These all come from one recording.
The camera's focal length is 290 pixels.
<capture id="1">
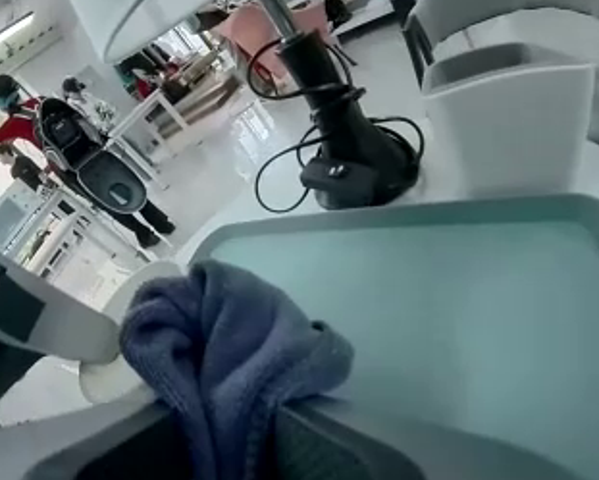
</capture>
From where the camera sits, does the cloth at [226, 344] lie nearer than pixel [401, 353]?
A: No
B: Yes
B: Yes
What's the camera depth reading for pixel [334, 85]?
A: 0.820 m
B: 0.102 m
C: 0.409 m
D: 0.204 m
D: 0.204 m
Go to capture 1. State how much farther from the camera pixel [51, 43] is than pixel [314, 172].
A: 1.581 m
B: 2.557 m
B: 2.557 m
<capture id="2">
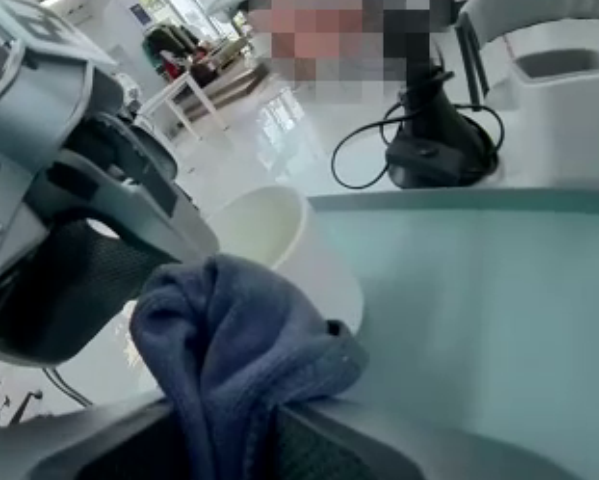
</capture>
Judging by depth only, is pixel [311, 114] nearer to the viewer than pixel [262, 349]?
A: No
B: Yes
A: No
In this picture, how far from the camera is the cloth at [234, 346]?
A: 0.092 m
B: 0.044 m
A: 0.092 m
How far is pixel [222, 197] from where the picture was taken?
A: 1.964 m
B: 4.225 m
A: 1.964 m
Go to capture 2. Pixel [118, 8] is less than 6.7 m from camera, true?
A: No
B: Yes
B: Yes
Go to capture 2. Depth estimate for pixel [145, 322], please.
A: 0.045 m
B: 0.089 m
B: 0.089 m
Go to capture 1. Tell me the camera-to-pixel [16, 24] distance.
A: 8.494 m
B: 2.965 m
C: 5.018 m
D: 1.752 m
D: 1.752 m
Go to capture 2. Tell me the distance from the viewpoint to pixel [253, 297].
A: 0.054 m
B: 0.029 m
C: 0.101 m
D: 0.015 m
C: 0.101 m
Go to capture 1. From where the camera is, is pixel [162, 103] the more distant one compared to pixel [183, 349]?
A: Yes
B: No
A: Yes
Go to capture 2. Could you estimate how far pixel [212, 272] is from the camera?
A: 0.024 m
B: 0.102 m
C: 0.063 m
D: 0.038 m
B: 0.102 m
